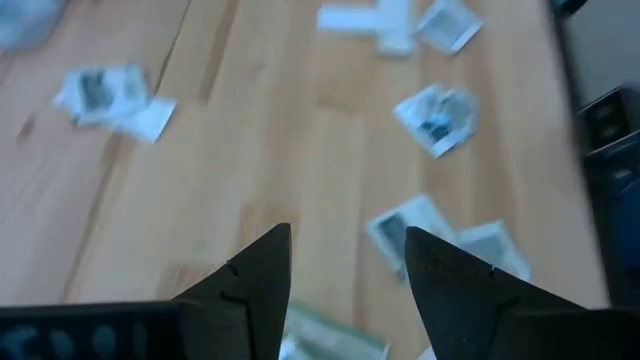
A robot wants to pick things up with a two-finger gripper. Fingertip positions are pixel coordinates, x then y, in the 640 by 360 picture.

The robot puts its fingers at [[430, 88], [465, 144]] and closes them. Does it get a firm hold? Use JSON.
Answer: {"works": false, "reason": "slips"}

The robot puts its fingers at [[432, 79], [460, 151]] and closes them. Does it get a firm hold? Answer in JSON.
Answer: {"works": false, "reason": "slips"}

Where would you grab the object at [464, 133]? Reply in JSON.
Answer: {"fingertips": [[413, 109], [480, 121]]}

